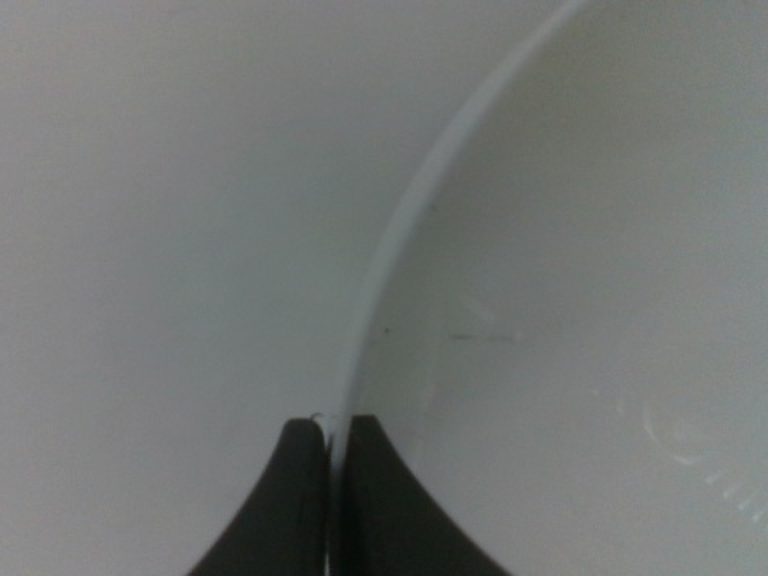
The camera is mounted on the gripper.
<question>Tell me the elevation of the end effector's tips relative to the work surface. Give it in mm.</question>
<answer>I'd estimate 143 millimeters.</answer>
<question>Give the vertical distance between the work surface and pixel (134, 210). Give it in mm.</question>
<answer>Its height is 0 millimeters.</answer>
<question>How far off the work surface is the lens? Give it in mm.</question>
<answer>The camera is at 258 millimeters.</answer>
